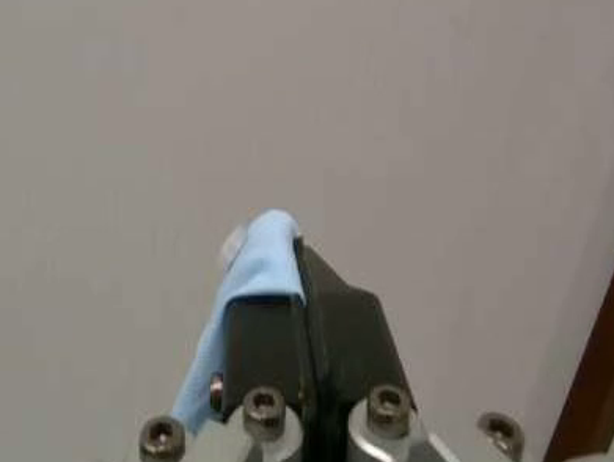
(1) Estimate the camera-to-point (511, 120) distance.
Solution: 56.9 cm.
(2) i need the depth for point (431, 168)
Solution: 56.7 cm.
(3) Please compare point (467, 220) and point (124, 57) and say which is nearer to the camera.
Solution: Point (124, 57).
